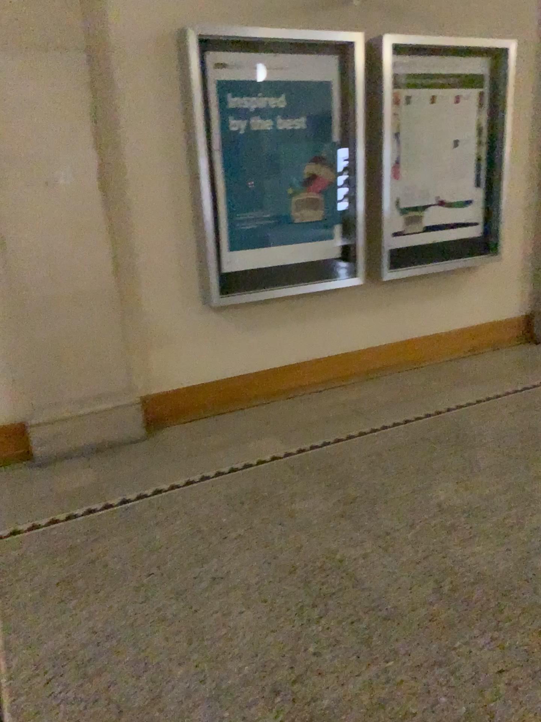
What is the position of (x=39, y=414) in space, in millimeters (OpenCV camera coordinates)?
(-1245, 333, 3227)

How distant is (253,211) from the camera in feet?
11.7

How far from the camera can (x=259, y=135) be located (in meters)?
3.47

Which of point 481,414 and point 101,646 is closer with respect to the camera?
point 101,646

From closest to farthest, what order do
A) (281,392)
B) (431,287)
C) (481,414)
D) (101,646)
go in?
(101,646) < (481,414) < (281,392) < (431,287)

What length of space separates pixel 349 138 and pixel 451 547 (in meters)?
2.57

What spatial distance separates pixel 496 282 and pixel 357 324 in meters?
1.24

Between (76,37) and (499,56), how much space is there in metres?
2.83

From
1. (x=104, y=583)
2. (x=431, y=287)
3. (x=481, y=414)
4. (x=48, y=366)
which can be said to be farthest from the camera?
(x=431, y=287)

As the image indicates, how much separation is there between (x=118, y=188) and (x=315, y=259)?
1.31m

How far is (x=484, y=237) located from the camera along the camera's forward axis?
442 cm

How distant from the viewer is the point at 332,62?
357 centimetres

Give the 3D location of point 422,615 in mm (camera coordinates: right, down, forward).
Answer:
(521, 888, 2023)

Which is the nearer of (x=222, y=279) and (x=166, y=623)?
(x=166, y=623)

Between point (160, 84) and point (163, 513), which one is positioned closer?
point (163, 513)

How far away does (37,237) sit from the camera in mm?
3016

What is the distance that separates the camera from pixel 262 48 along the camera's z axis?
335cm

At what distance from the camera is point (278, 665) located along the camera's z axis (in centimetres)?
185

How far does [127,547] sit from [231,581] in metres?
0.52

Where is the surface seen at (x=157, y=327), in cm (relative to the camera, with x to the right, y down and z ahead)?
(-66, -15, 355)

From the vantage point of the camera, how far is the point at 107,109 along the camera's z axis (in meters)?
3.06

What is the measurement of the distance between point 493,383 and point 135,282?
2450 mm

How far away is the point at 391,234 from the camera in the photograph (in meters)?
4.09
